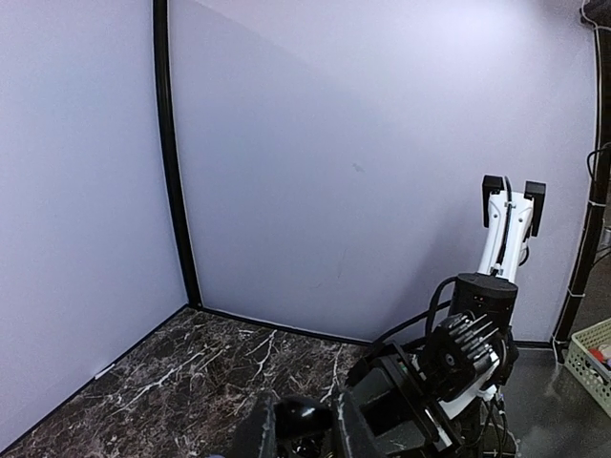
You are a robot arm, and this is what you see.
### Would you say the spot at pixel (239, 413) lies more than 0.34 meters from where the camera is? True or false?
True

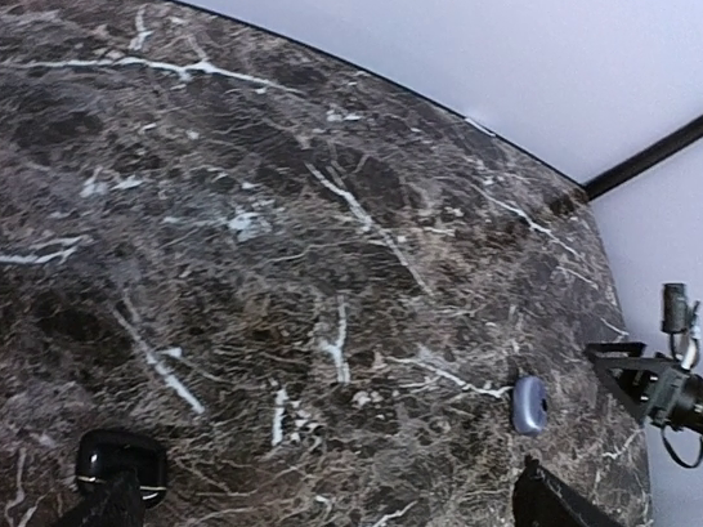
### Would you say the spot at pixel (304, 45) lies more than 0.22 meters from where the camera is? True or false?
True

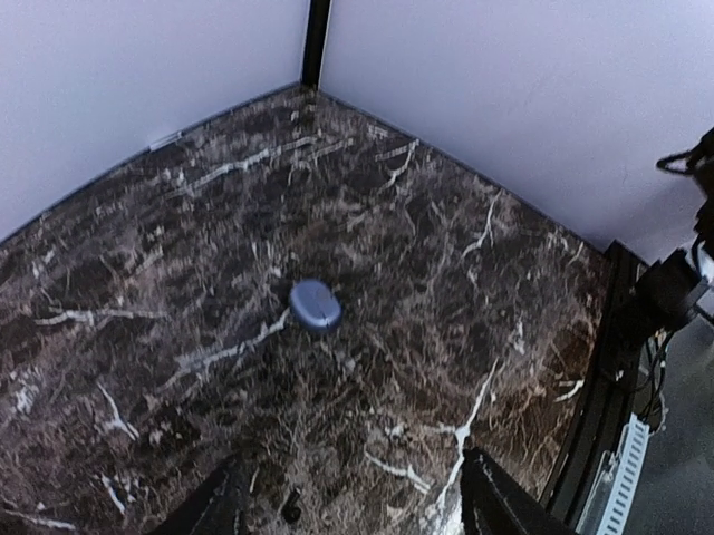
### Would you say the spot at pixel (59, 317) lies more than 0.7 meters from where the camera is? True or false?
False

